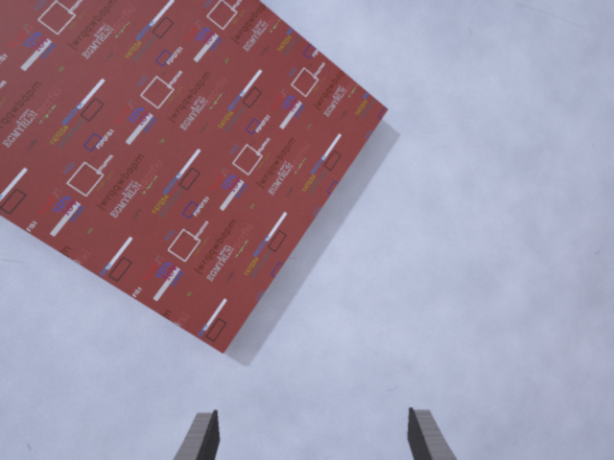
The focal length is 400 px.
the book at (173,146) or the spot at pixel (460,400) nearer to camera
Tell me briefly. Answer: The book at (173,146), by the look of it.
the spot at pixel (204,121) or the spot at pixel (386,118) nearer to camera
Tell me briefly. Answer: The spot at pixel (204,121), by the look of it.
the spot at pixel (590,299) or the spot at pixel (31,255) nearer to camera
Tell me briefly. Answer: The spot at pixel (31,255), by the look of it.
